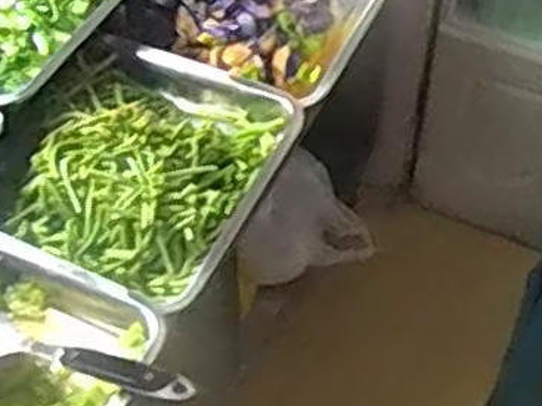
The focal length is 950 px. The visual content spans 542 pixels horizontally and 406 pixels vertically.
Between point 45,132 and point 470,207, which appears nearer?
point 45,132

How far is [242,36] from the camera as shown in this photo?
107.4 centimetres

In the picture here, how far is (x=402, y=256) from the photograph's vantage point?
1890 millimetres

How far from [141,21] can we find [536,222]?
95.8cm

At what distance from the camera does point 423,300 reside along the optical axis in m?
1.87

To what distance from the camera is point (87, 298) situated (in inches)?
33.95

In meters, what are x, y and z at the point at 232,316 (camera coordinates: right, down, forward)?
(-0.057, 0.169, 1.425)

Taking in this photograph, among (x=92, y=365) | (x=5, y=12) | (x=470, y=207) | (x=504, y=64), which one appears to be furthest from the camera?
(x=470, y=207)

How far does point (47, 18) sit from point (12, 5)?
0.132 feet

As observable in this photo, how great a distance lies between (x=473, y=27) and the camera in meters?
1.58

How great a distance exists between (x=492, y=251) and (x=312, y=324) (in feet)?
1.29

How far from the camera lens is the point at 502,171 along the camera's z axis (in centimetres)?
172.3

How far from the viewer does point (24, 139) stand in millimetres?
913

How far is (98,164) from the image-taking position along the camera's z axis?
2.934ft

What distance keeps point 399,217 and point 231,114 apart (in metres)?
0.94

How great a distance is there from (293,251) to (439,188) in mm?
402

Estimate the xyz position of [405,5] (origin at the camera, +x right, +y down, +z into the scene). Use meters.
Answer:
(0.223, -0.329, 1.573)

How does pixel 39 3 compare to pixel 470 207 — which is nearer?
pixel 39 3

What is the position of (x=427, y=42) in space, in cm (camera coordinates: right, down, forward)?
(26.9, -27.6, 162.9)

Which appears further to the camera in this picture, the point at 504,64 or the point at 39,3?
the point at 504,64

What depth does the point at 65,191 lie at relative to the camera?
87.9 centimetres

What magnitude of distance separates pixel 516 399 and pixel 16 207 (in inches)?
37.79

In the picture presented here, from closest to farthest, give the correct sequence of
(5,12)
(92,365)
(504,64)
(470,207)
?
(92,365) → (5,12) → (504,64) → (470,207)
